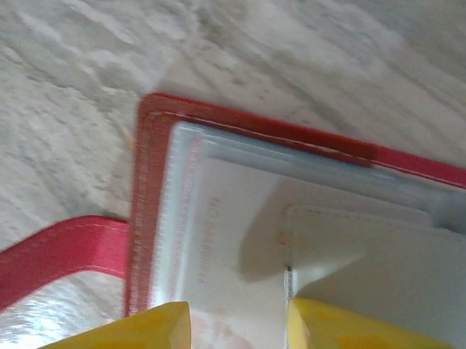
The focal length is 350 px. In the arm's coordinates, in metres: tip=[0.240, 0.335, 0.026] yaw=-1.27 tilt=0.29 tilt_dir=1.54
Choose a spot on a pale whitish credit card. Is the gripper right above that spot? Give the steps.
Pale whitish credit card: at (230, 277)
Going straight down, the gripper lands at: (244, 306)
Error right in the image ≈ -0.003 m
Error up in the image ≈ 0.009 m
Image right, in the arm's axes = (cos(yaw), sin(yaw)) = (cos(-1.27), sin(-1.27)) = (0.296, -0.955)
Image up, in the arm's axes = (-sin(yaw), cos(yaw)) = (0.955, 0.296)
Move = error right × image right + error up × image up = -0.003 × (0.296, -0.955) + 0.009 × (0.955, 0.296) = (0.008, 0.006) m
New position = tip + move = (0.240, 0.335) + (0.008, 0.006) = (0.248, 0.341) m
Distance to move = √(0.008² + 0.006²) = 0.010 m
Lined up (within 0.02 m)? 0.010 < 0.02, so yes
